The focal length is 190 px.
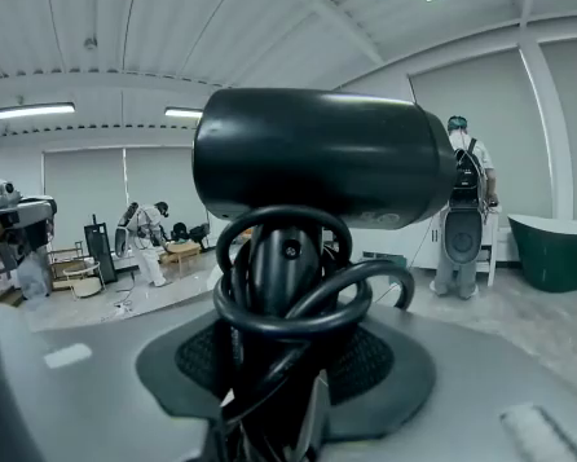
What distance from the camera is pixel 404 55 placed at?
1.611 m

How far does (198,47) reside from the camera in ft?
4.651

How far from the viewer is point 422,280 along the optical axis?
1970mm

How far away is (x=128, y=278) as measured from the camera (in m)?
2.901

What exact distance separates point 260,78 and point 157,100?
1.704 meters

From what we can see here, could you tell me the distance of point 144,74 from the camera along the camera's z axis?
5.176 feet

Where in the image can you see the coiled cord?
(291,302)

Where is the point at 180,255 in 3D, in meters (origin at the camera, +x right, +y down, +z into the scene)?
(-1.801, 0.454, 3.049)

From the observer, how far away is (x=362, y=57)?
194.5 centimetres

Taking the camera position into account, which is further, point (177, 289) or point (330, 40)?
point (177, 289)

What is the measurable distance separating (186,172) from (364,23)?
14.404 ft

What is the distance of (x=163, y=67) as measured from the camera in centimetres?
158.7

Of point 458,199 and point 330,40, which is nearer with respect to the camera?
point 458,199

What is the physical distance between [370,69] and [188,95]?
2.542 metres

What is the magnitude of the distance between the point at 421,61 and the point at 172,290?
181.49 inches

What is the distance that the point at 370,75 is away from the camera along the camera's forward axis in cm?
216.3

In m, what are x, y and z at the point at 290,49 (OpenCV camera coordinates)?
(0.034, -2.149, 1.730)

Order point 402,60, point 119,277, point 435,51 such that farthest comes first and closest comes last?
point 119,277
point 402,60
point 435,51
